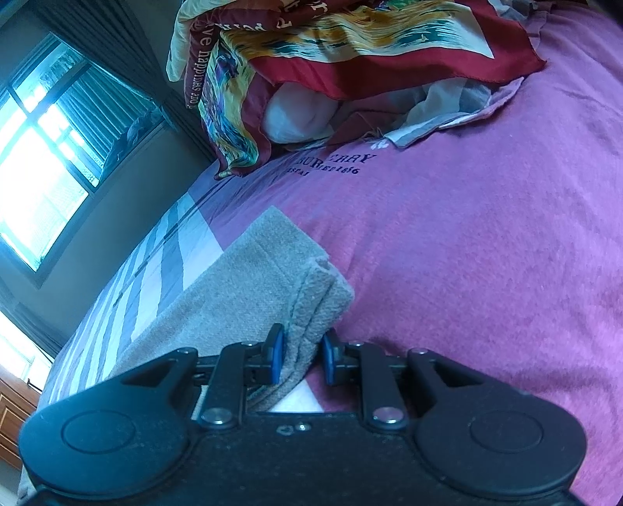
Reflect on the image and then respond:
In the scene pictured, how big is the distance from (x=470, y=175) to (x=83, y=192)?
2.363 meters

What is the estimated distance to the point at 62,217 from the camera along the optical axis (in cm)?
162.7

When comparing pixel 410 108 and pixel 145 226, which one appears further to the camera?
pixel 145 226

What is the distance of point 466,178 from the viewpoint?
0.156 metres

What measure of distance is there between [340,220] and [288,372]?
0.127 metres

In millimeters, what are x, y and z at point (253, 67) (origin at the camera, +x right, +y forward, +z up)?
(-62, 293, 237)

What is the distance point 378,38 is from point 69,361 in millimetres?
1127

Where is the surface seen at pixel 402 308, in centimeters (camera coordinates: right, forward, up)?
(4.4, 12.6, -2.0)

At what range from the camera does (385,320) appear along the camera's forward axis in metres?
0.128

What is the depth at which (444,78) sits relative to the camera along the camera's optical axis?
0.697 ft

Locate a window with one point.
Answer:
(39, 155)

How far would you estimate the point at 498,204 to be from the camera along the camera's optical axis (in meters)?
0.124

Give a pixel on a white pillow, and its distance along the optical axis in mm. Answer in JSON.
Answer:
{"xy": [300, 113], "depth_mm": 333}

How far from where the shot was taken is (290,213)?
280mm

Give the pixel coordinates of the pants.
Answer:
(241,292)

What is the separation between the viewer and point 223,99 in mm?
427

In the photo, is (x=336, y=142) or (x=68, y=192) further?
(x=68, y=192)

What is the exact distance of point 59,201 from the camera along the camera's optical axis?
5.224ft

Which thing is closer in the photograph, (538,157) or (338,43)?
(538,157)

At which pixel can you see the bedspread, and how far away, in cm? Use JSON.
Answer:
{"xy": [487, 272], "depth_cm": 10.7}

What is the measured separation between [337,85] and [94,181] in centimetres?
216.2
